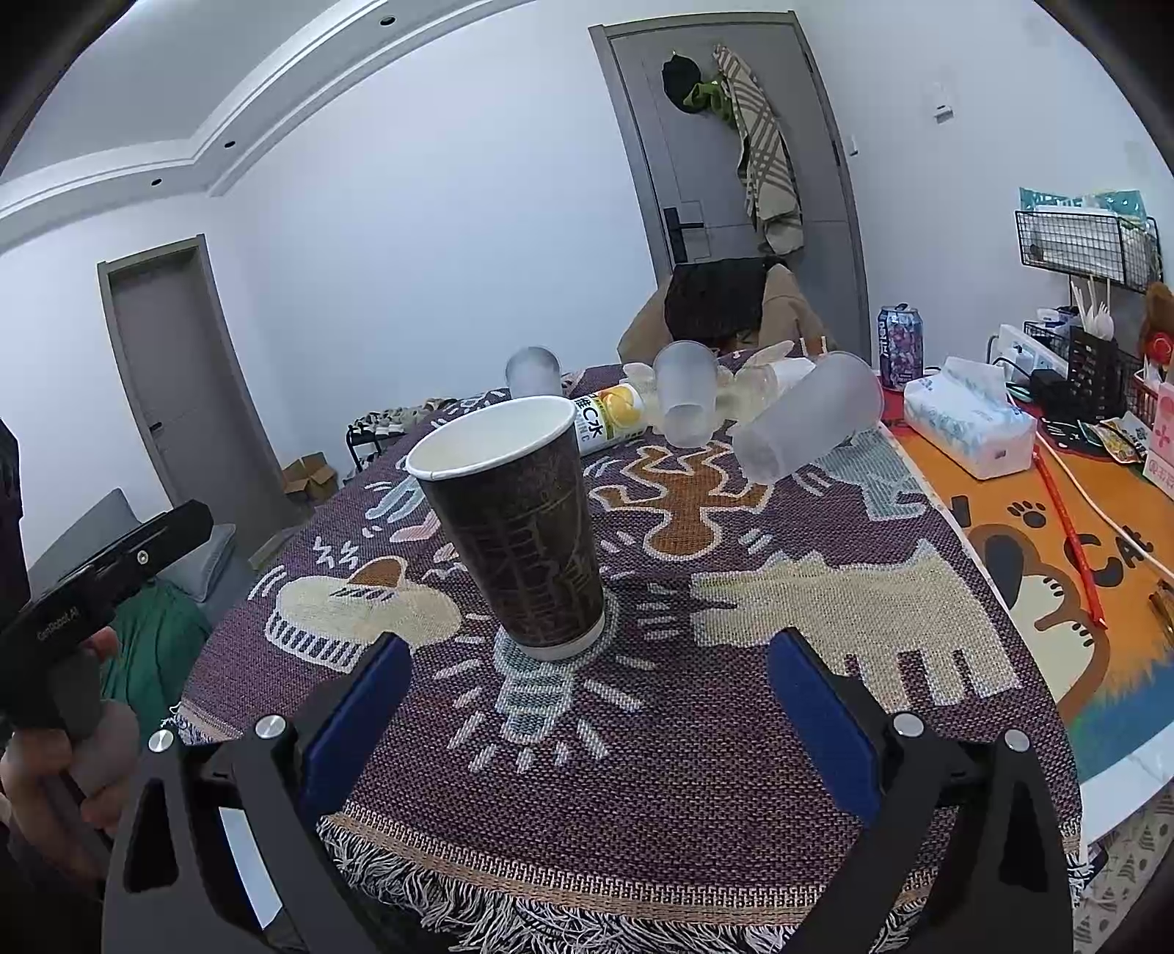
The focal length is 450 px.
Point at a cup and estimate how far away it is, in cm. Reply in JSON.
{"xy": [514, 524], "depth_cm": 19.9}
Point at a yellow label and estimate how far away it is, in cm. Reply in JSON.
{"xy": [606, 421], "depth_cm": 47.5}
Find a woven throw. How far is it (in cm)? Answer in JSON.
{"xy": [661, 734], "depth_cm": 19.6}
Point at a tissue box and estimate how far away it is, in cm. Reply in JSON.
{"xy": [969, 425], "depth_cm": 29.1}
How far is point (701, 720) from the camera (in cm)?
19.9
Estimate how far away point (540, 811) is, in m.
0.172
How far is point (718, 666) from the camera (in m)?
0.223
